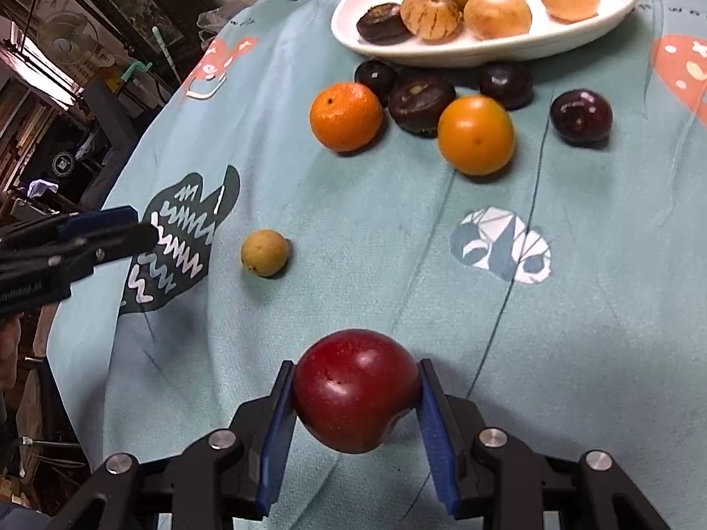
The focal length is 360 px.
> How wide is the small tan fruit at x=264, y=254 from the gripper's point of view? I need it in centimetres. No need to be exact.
3cm
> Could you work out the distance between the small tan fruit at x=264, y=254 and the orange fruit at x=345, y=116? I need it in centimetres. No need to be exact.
9cm
